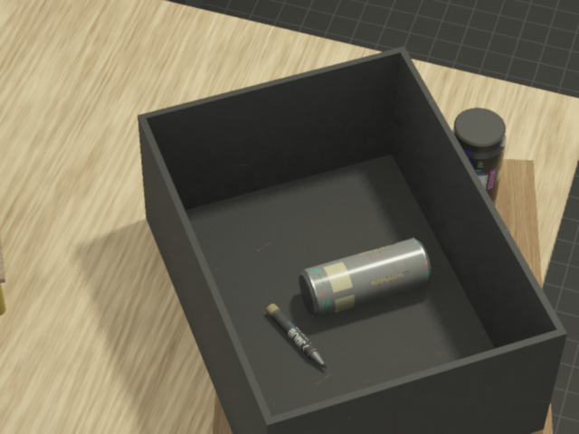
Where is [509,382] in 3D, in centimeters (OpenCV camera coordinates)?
(21.2, 15.9, 164.9)

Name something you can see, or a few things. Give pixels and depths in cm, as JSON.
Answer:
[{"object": "marker", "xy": [294, 334], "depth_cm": 180.0}]

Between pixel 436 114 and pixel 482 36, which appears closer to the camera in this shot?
pixel 436 114

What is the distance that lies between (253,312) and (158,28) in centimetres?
44.6

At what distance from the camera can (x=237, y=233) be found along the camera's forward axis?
189.8 centimetres

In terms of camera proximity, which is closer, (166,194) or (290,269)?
(166,194)

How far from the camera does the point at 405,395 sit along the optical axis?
1.597m

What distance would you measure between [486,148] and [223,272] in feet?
1.026

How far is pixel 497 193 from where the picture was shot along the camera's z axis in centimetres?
190.2

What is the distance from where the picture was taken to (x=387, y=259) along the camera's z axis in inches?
71.35

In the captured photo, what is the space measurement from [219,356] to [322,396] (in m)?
0.134

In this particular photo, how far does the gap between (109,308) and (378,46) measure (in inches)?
54.15

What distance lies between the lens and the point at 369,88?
1871 mm

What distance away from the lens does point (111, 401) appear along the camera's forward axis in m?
1.763

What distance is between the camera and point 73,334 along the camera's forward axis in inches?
71.48

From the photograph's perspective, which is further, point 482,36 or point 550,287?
point 482,36

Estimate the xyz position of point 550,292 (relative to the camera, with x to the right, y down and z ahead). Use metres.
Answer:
(0.420, 0.121, 2.761)

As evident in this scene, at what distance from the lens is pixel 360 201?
1930 millimetres
